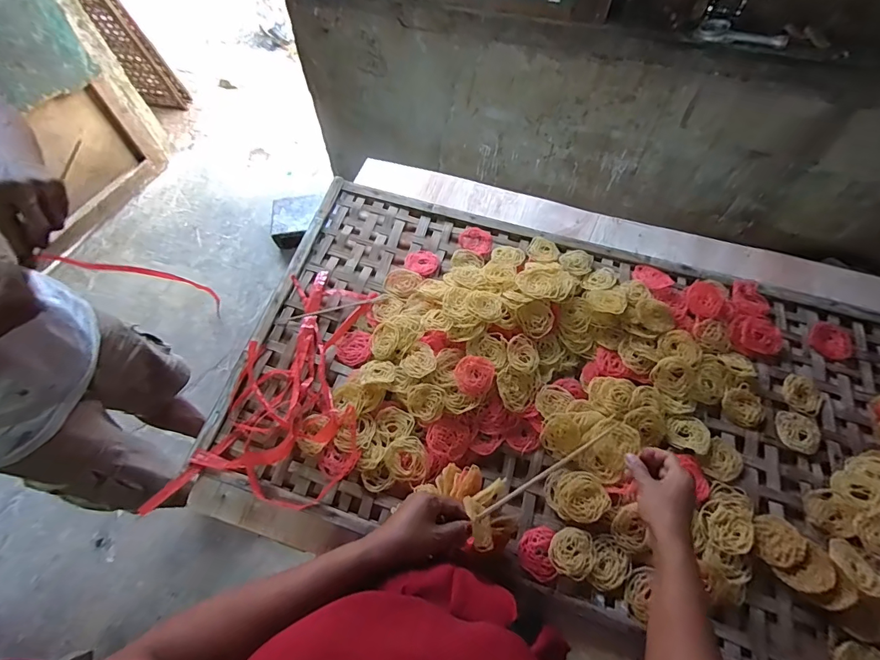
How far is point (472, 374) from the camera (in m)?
0.696
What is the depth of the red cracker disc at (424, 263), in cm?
85.6
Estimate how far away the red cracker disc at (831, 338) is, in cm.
77.1
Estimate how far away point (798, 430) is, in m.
0.683
